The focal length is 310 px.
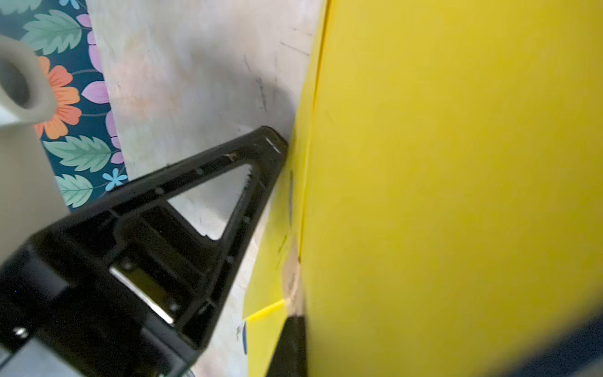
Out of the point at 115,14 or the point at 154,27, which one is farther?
the point at 115,14

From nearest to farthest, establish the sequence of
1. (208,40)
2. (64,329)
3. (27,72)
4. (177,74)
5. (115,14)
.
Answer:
(64,329)
(27,72)
(208,40)
(177,74)
(115,14)

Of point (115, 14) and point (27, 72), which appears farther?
point (115, 14)

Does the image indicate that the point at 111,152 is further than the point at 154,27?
Yes

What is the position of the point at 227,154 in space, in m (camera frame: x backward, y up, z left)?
(-0.118, 0.013, 0.029)

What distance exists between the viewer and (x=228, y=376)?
30.1 cm

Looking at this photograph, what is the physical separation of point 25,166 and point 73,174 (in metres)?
0.382

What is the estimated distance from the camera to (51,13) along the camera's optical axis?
1.248ft

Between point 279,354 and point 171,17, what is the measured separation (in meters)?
0.201

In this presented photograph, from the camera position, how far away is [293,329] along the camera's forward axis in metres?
0.093

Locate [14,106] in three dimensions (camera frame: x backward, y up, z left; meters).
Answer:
(-0.106, 0.028, 0.103)

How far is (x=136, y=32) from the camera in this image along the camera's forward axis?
0.820ft

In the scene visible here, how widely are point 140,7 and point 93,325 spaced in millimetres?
228

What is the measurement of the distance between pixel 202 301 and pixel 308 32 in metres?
0.100

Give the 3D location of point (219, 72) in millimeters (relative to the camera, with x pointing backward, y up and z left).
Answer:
(-168, 62, 47)

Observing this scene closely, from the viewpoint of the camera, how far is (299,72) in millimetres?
122

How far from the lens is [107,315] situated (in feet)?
0.336

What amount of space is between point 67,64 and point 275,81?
16.79 inches

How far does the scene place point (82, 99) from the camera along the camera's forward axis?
0.422m

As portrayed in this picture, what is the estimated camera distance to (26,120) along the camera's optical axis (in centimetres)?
11.1

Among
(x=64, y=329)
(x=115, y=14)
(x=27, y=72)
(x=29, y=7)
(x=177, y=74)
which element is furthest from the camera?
(x=29, y=7)

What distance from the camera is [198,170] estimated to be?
0.117 meters

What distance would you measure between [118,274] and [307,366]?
0.216 ft
